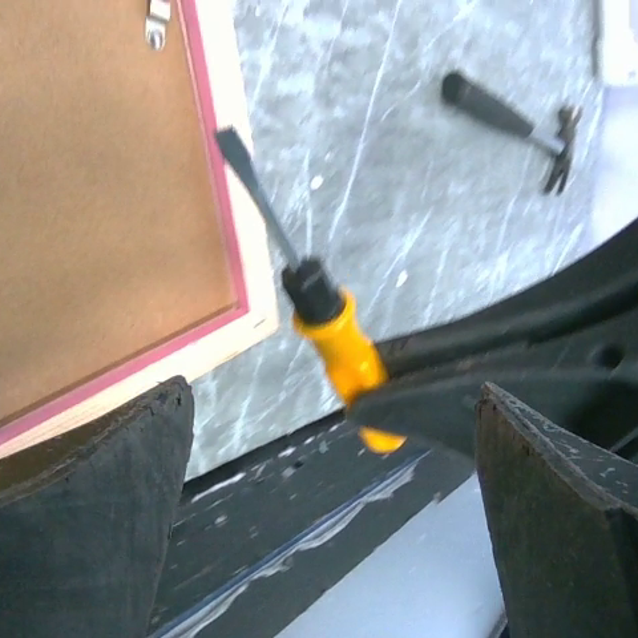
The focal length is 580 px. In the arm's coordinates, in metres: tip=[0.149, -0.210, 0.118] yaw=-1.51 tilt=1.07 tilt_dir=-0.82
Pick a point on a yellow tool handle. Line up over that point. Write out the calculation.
Yellow tool handle: pixel (347, 351)
Spot straight below the gripper: (111, 322)
Offset right in the picture ≈ 0.022 m
Offset up in the picture ≈ 0.002 m
Picture right, in the arm's axes = (cos(yaw), sin(yaw)) = (cos(-1.51), sin(-1.51)) = (0.061, -0.998)
Picture up, in the arm's axes = (-sin(yaw), cos(yaw)) = (0.998, 0.061)
Move = offset right × picture right + offset up × picture up = 0.022 × (0.061, -0.998) + 0.002 × (0.998, 0.061) = (0.003, -0.022) m
Goal = tip + move = (0.149, -0.210) + (0.003, -0.022) = (0.152, -0.232) m
Length of the move = √(0.003² + (-0.022)²) = 0.022 m
Lined up to begin with (within 0.02 m)? 0.022 ≥ 0.02, so no
